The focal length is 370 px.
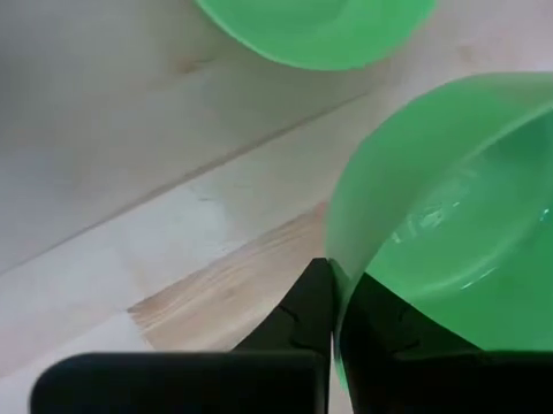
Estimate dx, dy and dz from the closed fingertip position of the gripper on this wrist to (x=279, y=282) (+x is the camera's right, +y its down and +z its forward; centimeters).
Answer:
(-1.4, 2.4, 10.4)

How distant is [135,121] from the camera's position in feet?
0.547

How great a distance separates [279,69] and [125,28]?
0.069m

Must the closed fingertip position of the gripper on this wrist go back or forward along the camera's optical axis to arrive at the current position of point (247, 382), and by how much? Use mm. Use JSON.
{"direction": "back", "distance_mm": 73}

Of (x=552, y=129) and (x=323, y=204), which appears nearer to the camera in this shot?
(x=552, y=129)

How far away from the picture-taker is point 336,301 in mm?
84

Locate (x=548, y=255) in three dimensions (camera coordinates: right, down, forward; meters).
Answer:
(0.102, 0.018, 0.133)

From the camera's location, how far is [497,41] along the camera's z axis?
8.60 inches

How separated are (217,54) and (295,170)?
6.8cm

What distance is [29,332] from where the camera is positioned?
6.90 inches

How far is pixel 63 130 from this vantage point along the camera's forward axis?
159mm

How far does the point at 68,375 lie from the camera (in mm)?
36

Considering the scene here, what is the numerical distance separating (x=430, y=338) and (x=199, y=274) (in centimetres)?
15.0

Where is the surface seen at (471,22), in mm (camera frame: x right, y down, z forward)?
(113, -107, 209)

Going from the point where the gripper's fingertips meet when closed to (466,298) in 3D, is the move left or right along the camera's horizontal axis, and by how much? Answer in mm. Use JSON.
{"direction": "right", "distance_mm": 59}

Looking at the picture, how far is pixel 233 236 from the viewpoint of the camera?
19.6 cm

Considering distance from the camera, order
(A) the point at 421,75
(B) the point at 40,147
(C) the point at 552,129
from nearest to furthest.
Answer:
(C) the point at 552,129 < (B) the point at 40,147 < (A) the point at 421,75

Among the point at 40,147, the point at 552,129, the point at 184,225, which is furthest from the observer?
the point at 184,225

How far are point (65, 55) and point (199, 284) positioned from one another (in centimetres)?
11.9

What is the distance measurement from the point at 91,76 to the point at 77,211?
0.190 feet

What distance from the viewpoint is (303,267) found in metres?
0.215

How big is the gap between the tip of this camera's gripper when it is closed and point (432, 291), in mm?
60

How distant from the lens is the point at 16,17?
5.68 inches

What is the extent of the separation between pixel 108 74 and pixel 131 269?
89mm

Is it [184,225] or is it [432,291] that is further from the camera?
[184,225]

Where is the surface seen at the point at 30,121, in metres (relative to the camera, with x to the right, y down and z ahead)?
(-0.099, -0.034, 0.154)

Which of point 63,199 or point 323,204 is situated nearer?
point 63,199
